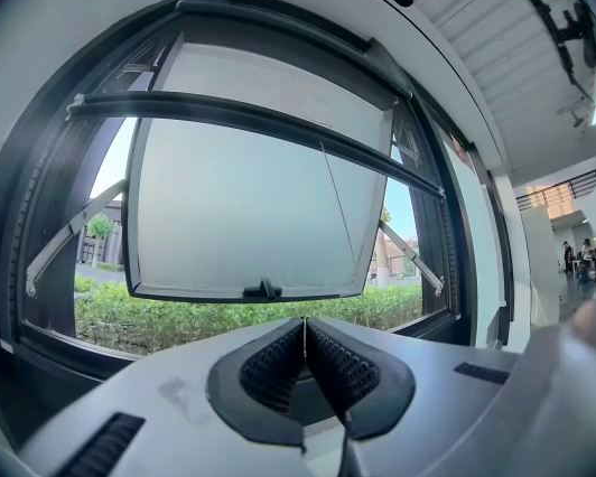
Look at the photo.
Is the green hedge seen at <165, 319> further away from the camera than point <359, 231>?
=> Yes
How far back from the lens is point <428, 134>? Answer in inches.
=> 16.4 inches
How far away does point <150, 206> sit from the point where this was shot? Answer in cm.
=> 35.2 centimeters
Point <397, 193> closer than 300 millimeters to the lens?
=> No
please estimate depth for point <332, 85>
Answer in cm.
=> 45.5 centimeters
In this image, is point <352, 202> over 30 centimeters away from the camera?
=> Yes
